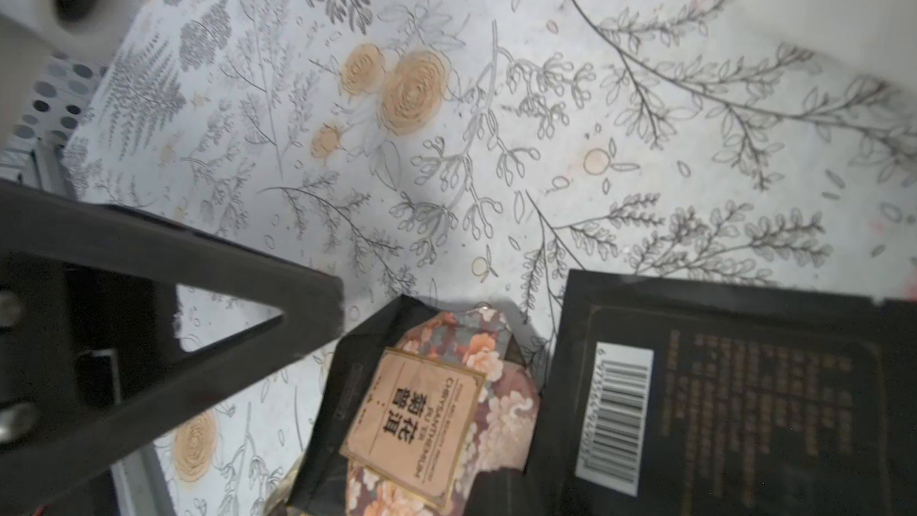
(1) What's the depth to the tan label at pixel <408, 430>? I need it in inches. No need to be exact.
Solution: 5 inches
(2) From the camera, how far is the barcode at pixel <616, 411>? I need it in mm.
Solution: 106 millimeters
